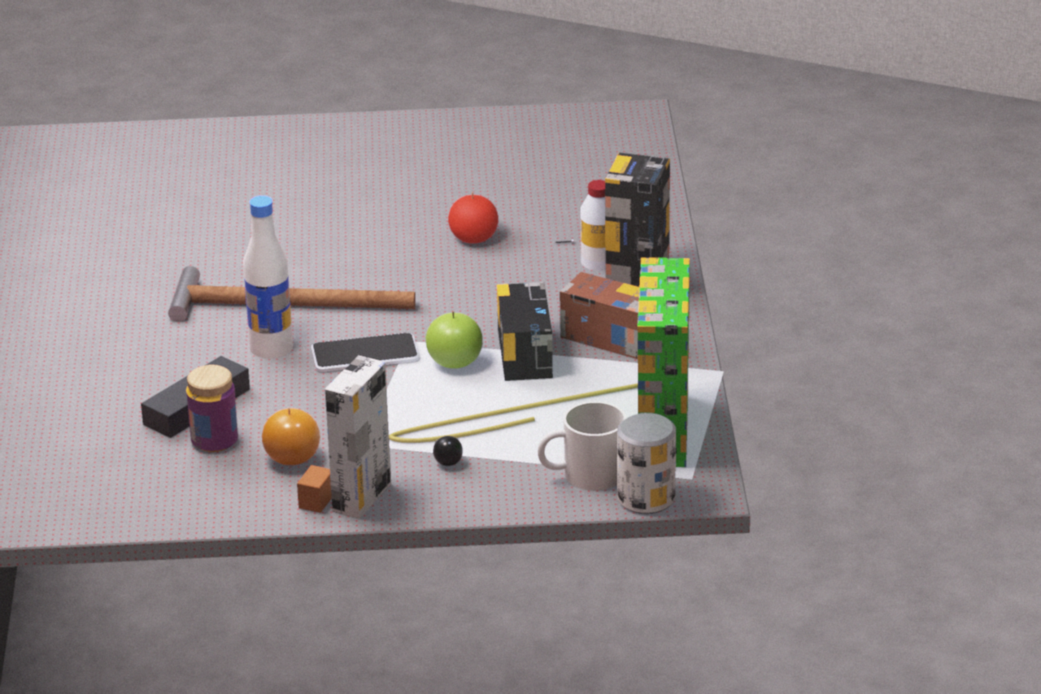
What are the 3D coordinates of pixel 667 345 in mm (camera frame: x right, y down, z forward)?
(186, -2, 4006)

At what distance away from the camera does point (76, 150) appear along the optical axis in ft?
15.979

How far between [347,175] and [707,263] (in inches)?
45.76

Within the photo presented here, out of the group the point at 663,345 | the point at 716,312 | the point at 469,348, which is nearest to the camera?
the point at 663,345

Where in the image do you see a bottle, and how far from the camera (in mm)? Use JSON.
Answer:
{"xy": [594, 227], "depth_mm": 4496}

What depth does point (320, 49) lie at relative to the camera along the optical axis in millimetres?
6541

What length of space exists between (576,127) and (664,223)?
0.516m

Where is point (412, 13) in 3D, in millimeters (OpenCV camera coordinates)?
(-227, -704, 6679)

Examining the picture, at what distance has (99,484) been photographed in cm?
409.7

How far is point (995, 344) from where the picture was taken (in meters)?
5.523

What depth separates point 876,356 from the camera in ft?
18.033

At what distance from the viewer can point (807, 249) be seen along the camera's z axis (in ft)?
19.065

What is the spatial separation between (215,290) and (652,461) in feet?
2.635

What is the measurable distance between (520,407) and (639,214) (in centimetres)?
34.8

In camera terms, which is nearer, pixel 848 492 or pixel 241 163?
pixel 241 163

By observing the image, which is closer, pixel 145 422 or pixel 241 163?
pixel 145 422

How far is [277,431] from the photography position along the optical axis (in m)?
4.087

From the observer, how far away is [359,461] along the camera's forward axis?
13.065ft
